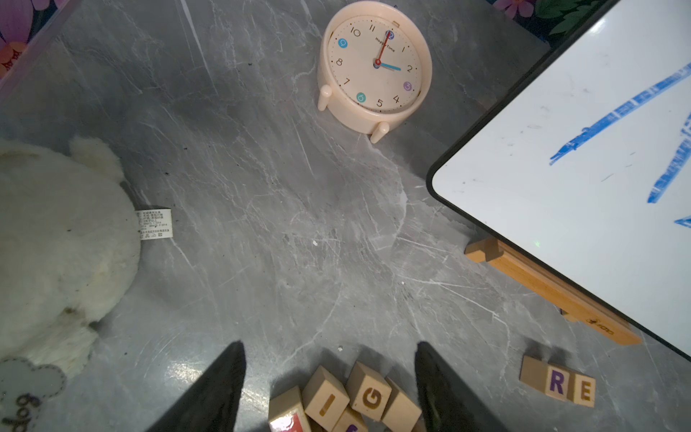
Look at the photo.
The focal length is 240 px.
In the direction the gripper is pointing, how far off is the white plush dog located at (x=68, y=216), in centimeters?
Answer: 6.6 cm.
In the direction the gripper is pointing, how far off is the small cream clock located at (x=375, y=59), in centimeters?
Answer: 24.1 cm.
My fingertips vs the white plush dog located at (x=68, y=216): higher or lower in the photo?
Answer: Lower.
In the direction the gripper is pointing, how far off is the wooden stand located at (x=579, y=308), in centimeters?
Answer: 11.9 cm.
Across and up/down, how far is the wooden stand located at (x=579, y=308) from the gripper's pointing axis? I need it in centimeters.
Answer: Right 25.2 cm, then down 10.1 cm.
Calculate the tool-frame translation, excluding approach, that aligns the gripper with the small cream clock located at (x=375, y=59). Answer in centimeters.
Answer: Right 4.4 cm, then up 11.3 cm.
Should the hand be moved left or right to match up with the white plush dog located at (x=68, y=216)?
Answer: Left.
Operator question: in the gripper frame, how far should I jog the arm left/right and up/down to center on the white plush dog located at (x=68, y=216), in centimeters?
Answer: Left 15.8 cm, then up 2.4 cm.
